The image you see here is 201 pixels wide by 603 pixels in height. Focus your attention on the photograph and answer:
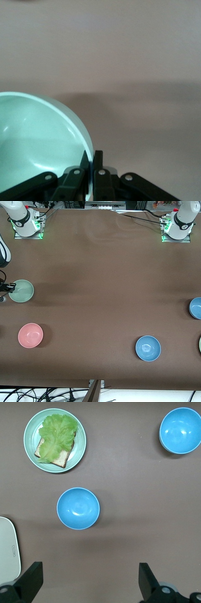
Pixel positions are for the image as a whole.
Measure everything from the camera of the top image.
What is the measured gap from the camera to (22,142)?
0.192 meters

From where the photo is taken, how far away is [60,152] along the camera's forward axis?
20.0 centimetres

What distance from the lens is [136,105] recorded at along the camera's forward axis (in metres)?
0.233

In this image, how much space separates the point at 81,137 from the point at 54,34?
0.148 m

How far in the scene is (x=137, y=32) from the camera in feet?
0.684

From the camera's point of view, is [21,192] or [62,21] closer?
[21,192]

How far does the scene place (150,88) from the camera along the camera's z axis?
0.741 feet

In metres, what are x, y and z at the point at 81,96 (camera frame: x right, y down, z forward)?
(-0.027, -0.006, 0.233)

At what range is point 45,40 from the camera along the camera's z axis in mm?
216

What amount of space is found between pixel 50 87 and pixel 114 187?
0.551 feet

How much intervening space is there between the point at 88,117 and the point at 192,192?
0.217 metres

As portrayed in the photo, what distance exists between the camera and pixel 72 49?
8.56 inches

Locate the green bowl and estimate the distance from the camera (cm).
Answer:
(24, 142), 19.4 cm

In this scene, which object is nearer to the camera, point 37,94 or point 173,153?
point 37,94

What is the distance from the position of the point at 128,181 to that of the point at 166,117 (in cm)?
15.5

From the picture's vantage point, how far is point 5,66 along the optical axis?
228 millimetres

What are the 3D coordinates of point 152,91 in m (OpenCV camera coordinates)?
(0.073, -0.013, 0.227)

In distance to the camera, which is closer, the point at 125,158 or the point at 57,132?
the point at 57,132
